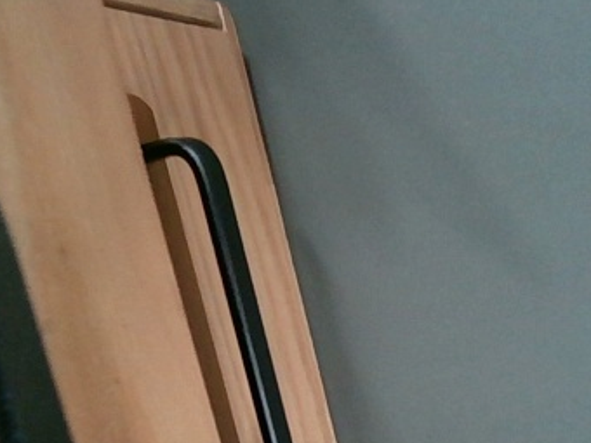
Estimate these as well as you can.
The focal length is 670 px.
Need depth of point x=91, y=125 from the camera.
A. 2.1 in B. 8.3 in C. 4.2 in
=> B. 8.3 in
Need depth of point x=237, y=268 from the camera.
A. 5.6 in B. 19.6 in C. 36.7 in D. 10.4 in
=> D. 10.4 in
Need depth of point x=336, y=296 from the camera.
A. 10.5 in B. 7.2 in C. 4.9 in D. 15.4 in
=> D. 15.4 in
Need depth of point x=405, y=438 from the camera.
A. 5.0 in B. 26.8 in C. 15.3 in D. 8.8 in
=> C. 15.3 in
Need depth of point x=485, y=289 from the camera.
A. 6.9 in B. 14.1 in C. 3.3 in
=> B. 14.1 in
